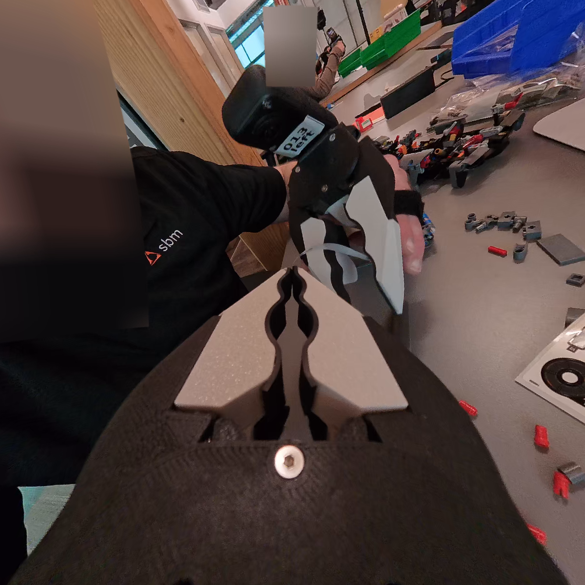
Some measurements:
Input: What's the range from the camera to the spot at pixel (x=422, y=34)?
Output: 138.7 cm.
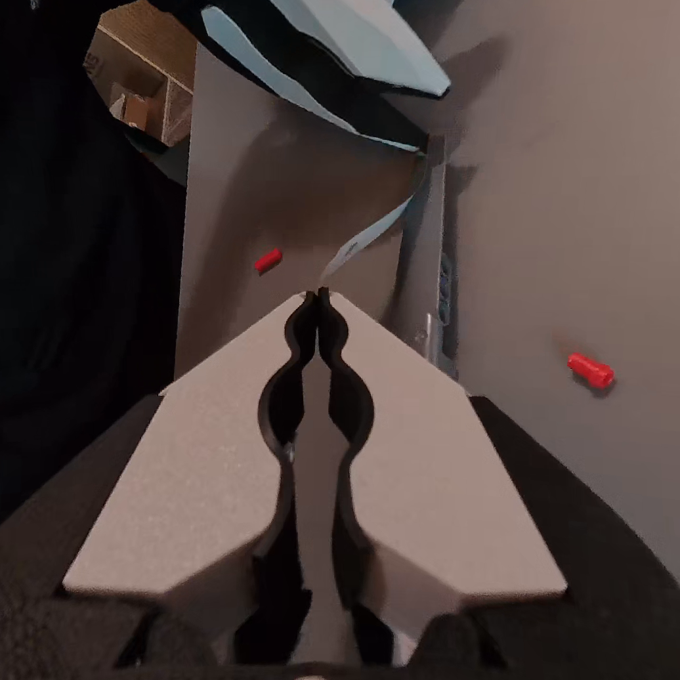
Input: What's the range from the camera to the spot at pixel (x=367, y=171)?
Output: 21.4 cm.
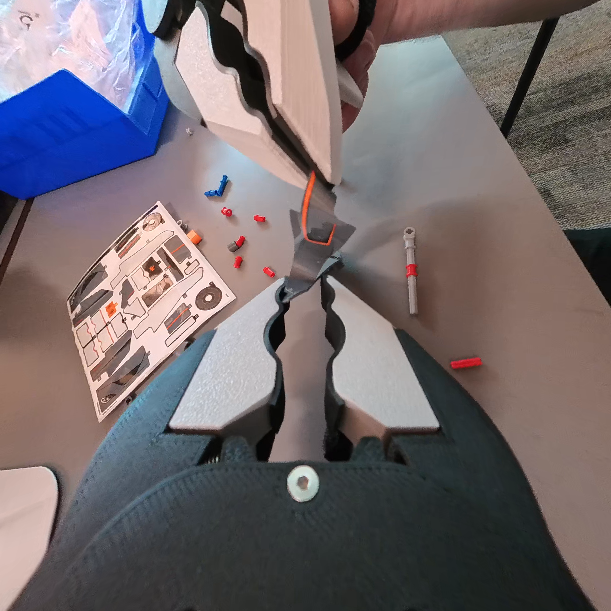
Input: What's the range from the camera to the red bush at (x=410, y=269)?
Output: 17.1 cm.
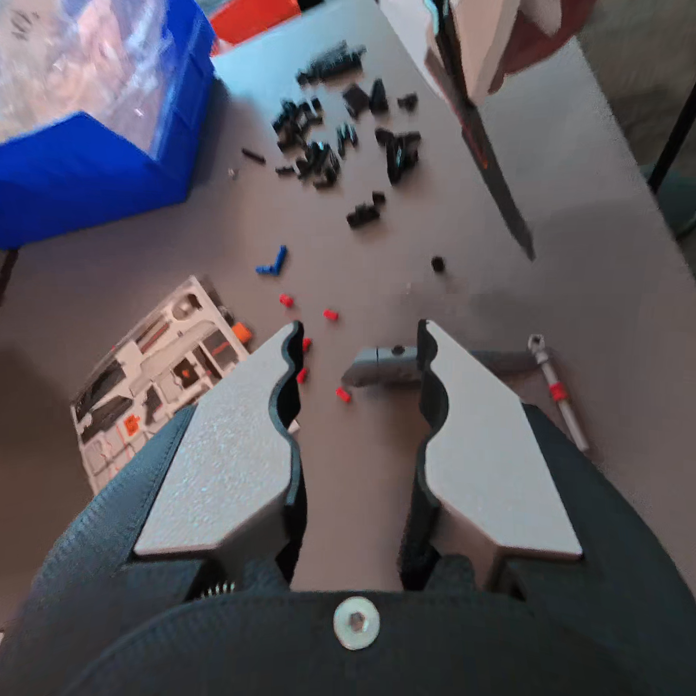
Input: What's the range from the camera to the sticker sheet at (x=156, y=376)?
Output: 28.6 cm.
